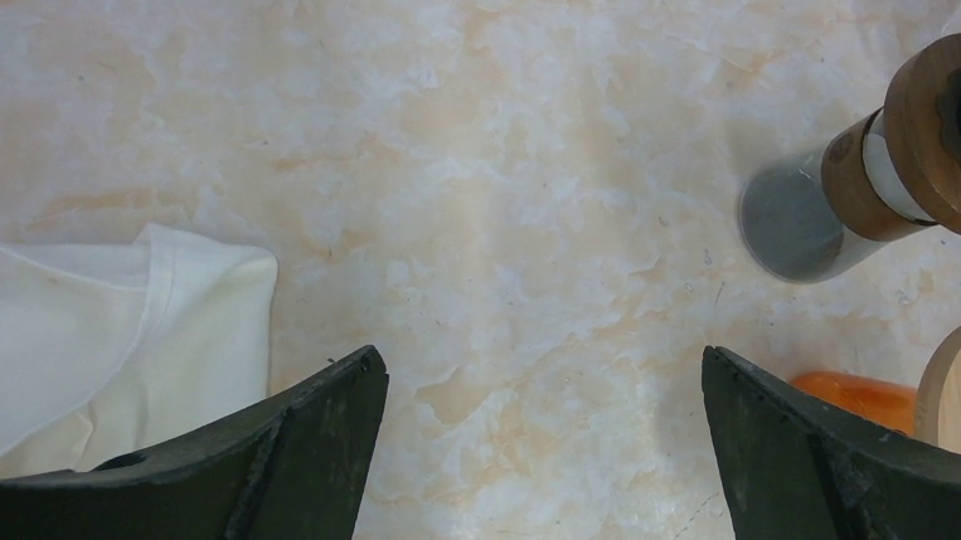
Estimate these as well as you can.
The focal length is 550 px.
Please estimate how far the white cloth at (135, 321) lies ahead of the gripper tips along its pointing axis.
6 cm

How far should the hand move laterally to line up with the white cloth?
left 18 cm

